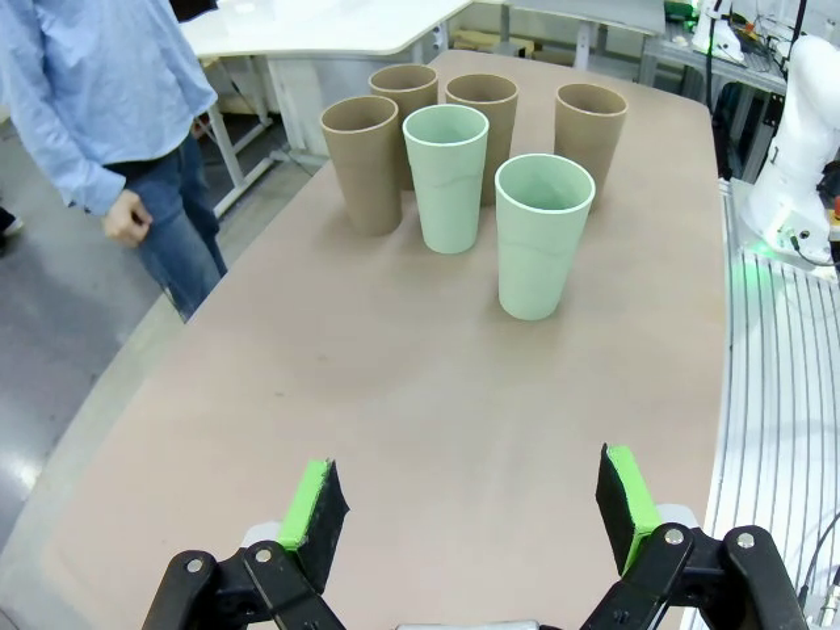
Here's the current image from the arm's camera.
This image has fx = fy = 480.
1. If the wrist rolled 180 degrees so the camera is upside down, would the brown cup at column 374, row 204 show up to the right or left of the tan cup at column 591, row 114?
right
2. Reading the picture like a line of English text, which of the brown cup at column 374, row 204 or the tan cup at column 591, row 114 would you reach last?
the tan cup
